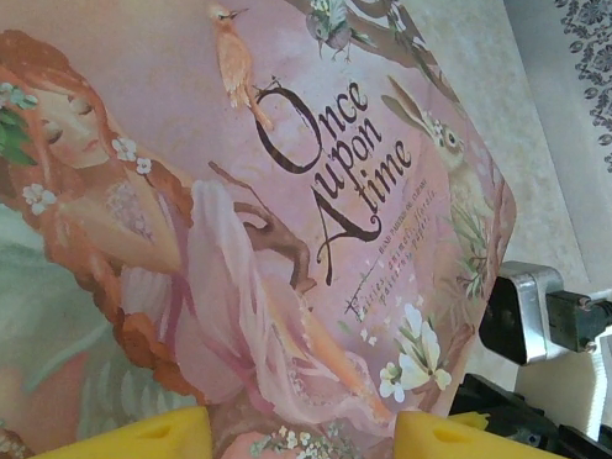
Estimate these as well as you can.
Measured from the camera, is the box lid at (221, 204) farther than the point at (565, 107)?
No.
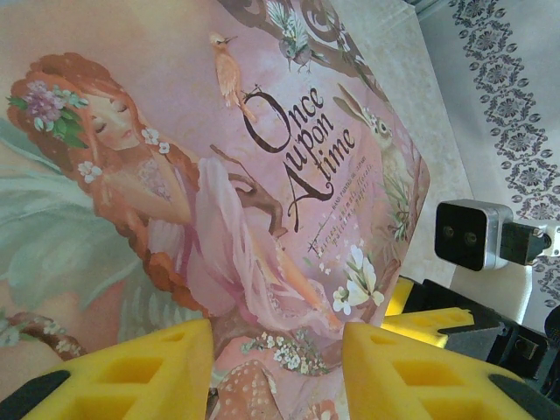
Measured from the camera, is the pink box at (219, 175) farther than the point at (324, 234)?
No.
